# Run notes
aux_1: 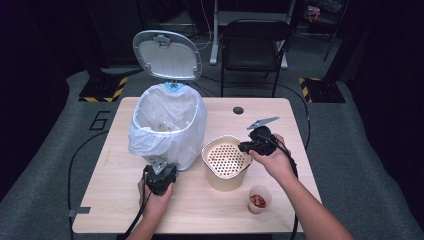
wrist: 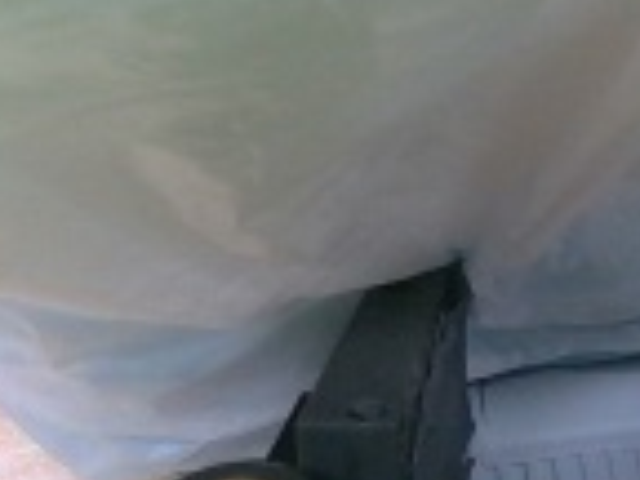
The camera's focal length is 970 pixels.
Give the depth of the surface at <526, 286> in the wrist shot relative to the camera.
9.9 centimeters from the camera.

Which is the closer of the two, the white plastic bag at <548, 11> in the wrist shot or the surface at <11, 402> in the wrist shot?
The closer one is the white plastic bag at <548, 11> in the wrist shot.

